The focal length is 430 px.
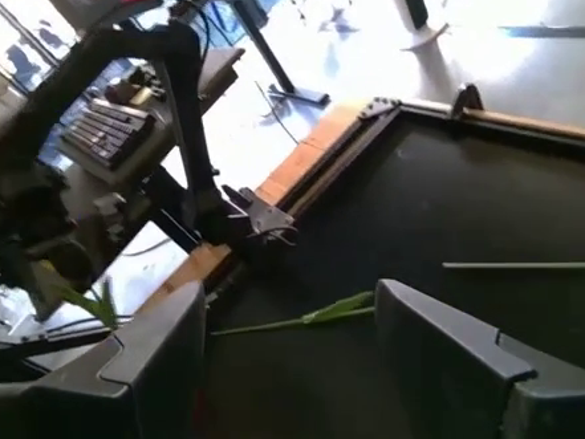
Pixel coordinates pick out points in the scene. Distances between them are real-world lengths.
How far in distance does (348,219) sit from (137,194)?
54.5 cm

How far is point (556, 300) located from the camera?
0.489 meters

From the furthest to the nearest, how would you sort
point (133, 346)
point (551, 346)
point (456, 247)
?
point (456, 247), point (551, 346), point (133, 346)

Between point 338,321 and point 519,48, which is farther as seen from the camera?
point 519,48

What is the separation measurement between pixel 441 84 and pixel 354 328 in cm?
199.9

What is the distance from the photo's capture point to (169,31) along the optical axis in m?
0.526

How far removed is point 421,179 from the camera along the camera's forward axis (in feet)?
2.299

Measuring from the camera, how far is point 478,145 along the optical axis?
68.6cm

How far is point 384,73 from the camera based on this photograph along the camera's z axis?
2600mm

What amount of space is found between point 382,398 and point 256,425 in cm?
17.4

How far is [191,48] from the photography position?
1.785 feet

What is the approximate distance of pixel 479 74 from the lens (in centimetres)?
218.3

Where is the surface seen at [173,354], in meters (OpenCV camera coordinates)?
(-0.021, 0.023, 0.072)

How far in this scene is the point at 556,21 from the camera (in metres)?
2.144

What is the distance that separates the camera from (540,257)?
52.8cm

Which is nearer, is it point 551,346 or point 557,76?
point 551,346

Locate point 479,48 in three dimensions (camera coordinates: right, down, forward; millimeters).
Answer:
(962, -886, 2309)

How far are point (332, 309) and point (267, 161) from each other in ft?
6.574

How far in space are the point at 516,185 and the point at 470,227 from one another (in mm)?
87

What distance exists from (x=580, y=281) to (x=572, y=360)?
0.299ft

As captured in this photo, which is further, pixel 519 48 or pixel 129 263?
pixel 129 263

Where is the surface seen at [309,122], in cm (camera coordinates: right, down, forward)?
(9.8, -58.1, 260.9)

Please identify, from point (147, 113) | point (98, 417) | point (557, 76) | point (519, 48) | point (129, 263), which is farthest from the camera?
point (129, 263)
